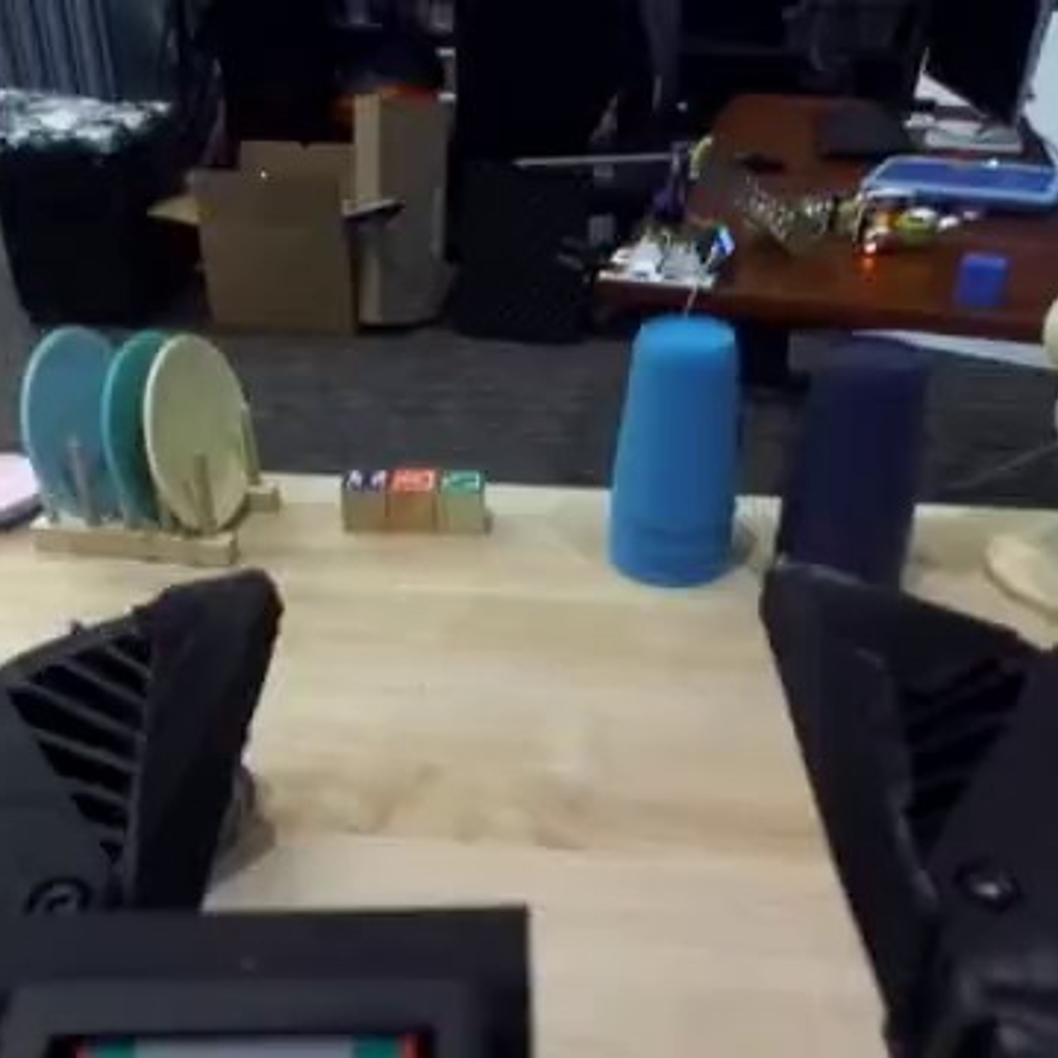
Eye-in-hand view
Range to the blue cylinder at x=671, y=474 in centimeters? Number only.
=> 59.3
For my lab report, what is the width of the blue cylinder at x=671, y=474 in centimeters? Number only.
=> 6.5
What is the longest measurement of the blue cylinder at x=671, y=474 in centimeters? Number only.
=> 15.2
